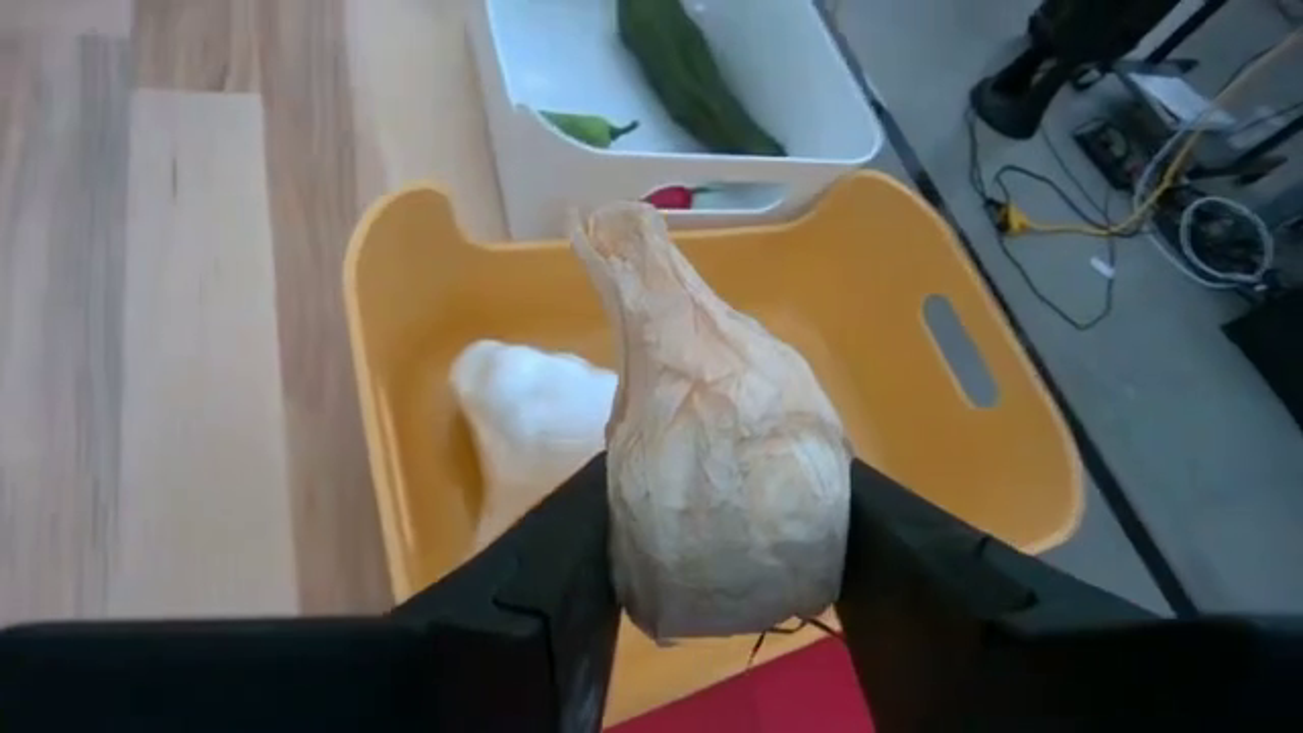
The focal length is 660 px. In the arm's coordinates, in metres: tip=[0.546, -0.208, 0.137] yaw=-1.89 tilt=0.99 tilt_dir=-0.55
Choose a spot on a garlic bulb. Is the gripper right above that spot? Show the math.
Garlic bulb: pixel (717, 479)
Going straight down, the gripper lands at: (724, 482)
Gap right in the picture ≈ -0.011 m
Gap up in the picture ≈ -0.010 m
Picture right, in the arm's axes = (cos(yaw), sin(yaw)) = (cos(-1.89), sin(-1.89)) = (-0.314, -0.949)
Picture up, in the arm's axes = (-sin(yaw), cos(yaw)) = (0.949, -0.314)
Move = gap right × picture right + gap up × picture up = -0.011 × (-0.314, -0.949) + (-0.010) × (0.949, -0.314) = (-0.006, 0.014) m
Goal = tip + move = (0.546, -0.208) + (-0.006, 0.014) = (0.540, -0.194) m
Distance to move = √((-0.006)² + 0.014²) = 0.015 m
Lined up (within 0.02 m)? 0.015 < 0.02, so yes
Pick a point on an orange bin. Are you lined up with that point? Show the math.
Orange bin: pixel (957, 440)
Going straight down, the gripper lands at: (724, 482)
Gap right in the picture ≈ 0.130 m
Gap up in the picture ≈ 0.068 m
Picture right, in the arm's axes = (cos(yaw), sin(yaw)) = (cos(-1.89), sin(-1.89)) = (-0.314, -0.949)
Picture up, in the arm's axes = (-sin(yaw), cos(yaw)) = (0.949, -0.314)
Move = gap right × picture right + gap up × picture up = 0.130 × (-0.314, -0.949) + 0.068 × (0.949, -0.314) = (0.024, -0.145) m
Goal = tip + move = (0.546, -0.208) + (0.024, -0.145) = (0.570, -0.353) m
Distance to move = √(0.024² + (-0.145)²) = 0.147 m
Lined up (within 0.02 m)? 0.147 ≥ 0.02, so no
